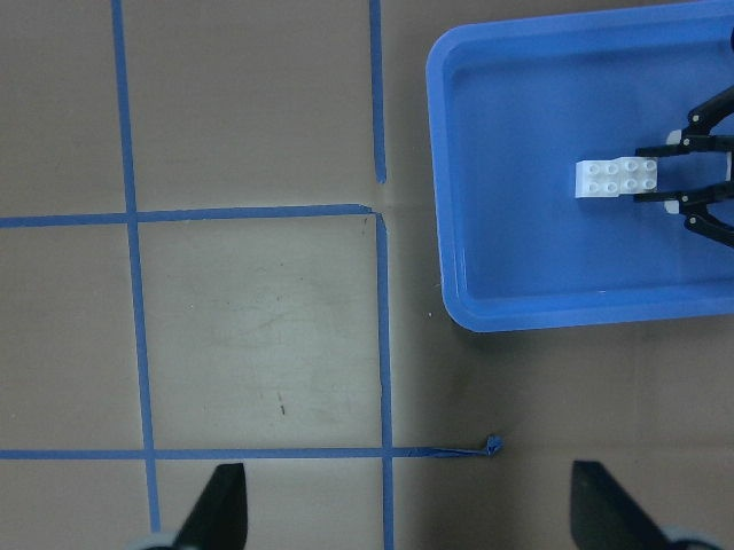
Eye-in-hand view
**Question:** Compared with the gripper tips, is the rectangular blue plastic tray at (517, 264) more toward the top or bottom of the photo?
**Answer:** Top.

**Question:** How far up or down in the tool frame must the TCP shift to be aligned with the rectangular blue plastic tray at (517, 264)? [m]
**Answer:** Up 0.031 m.

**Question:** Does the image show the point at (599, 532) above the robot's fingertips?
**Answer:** No.

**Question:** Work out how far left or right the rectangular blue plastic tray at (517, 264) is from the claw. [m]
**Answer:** Right 0.123 m.

